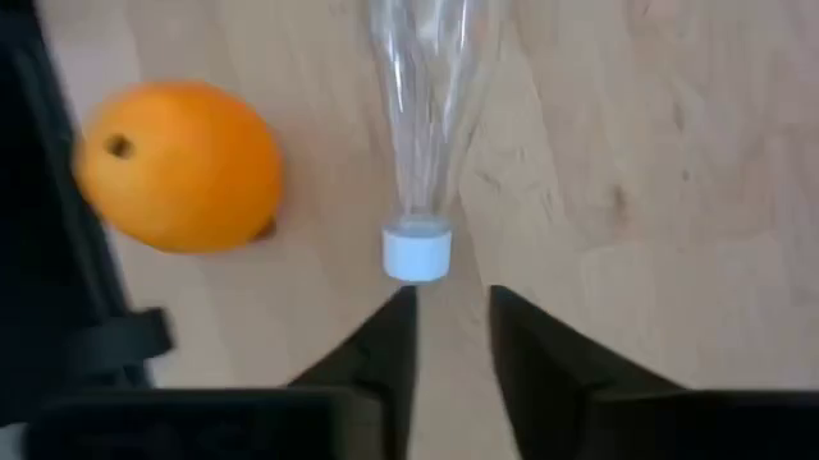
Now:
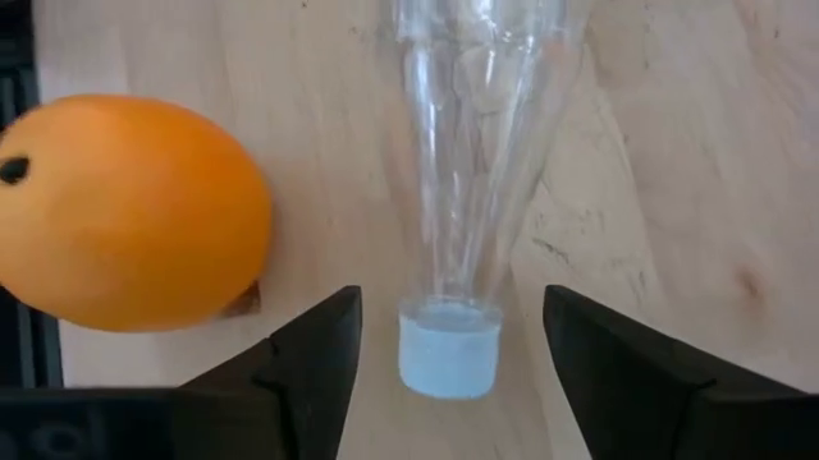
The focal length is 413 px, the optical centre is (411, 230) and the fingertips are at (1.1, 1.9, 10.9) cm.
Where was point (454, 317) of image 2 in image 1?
[420, 229]
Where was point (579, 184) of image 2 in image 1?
[506, 130]
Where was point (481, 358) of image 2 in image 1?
[440, 254]
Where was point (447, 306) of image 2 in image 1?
[414, 222]
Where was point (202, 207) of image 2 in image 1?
[243, 165]
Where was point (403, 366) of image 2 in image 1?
[387, 264]
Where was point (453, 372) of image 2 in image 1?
[421, 264]
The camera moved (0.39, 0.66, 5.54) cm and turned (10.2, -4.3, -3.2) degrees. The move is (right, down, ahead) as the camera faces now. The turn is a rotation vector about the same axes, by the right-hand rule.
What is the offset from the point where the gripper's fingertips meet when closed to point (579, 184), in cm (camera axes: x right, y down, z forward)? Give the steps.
Match in image 1: (506, 130)
Lens distortion: small
Without the rotation = (506, 130) rotated by (-10.2, 4.3, 3.2) degrees = (540, 210)
Disparity in x = 540 - 579 = -39 px
Pixels from centre = 540 - 411 = 129 px
Depth = (focal length * move right - pixels from centre * move ahead) / disparity = (413 * 0.39 - 129 * 5.54) / (-39) = (161.07 - 714.66) / (-39) = -553.59 / (-39) = 14.2 cm
Right of the camera = (x - centre x) * depth / focal length = (579 - 411) * 14.2 / 413 = 5.8 cm
Down from the camera = (y - centre y) * depth / focal length = (184 - 230) * 14.2 / 413 = -1.6 cm
From the fingertips = (right, down, depth) - fingertips = (5.8, -1.6, 14.2) - (1.1, 1.9, 10.9) = (4.7, -3.5, 3.3) cm
Between the fingers? no
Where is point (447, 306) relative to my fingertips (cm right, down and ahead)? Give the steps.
Match in image 1: (414, 222)
Lens distortion: small
Without the rotation = (414, 222) rotated by (-10.2, 4.3, 3.2) degrees = (444, 297)
Disparity in y = 297 - 306 = -9 px, too small to triangulate
Estimated depth ~ 14.2 cm
Right of the camera = (x - centre x) * depth / focal length = (447 - 411) * 14.2 / 413 = 1.2 cm
Down from the camera = (y - centre y) * depth / focal length = (306 - 230) * 14.2 / 413 = 2.6 cm
From the fingertips = (right, down, depth) - fingertips = (1.2, 2.6, 14.2) - (1.1, 1.9, 10.9) = (0.1, 0.7, 3.3) cm
Between the fingers? no
